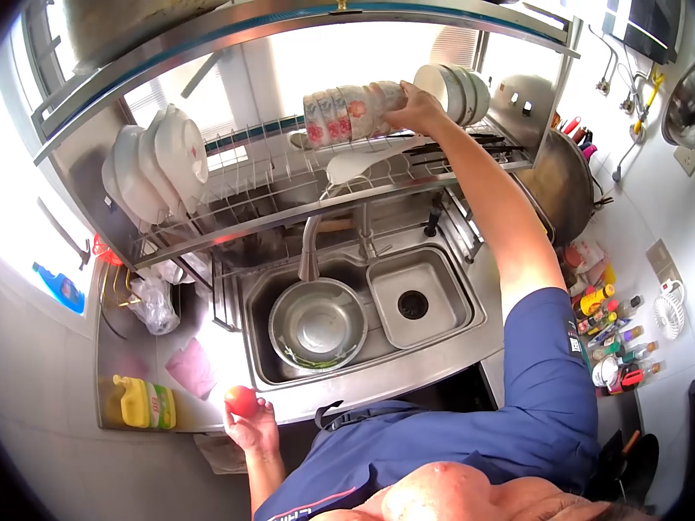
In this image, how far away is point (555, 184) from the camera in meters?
0.579

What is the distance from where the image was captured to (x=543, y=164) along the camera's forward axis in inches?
23.85

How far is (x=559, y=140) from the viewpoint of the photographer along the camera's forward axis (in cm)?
50.9

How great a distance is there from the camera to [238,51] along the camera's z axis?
1.225 ft

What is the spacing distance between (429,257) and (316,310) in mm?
464

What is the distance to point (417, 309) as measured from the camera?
0.912 meters

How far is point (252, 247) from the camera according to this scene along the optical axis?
0.664 meters

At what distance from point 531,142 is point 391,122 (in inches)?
12.61

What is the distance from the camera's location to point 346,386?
26.32 inches

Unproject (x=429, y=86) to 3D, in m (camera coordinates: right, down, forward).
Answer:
(0.182, -0.387, 0.484)

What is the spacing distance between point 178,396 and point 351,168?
0.853 m

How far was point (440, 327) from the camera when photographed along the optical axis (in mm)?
871

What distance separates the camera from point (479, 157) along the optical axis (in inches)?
12.29

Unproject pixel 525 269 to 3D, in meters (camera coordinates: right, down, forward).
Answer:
(0.212, 0.014, 0.268)

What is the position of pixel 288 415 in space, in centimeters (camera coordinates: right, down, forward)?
(-16.5, 43.1, 63.9)

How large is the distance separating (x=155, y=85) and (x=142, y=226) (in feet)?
1.132
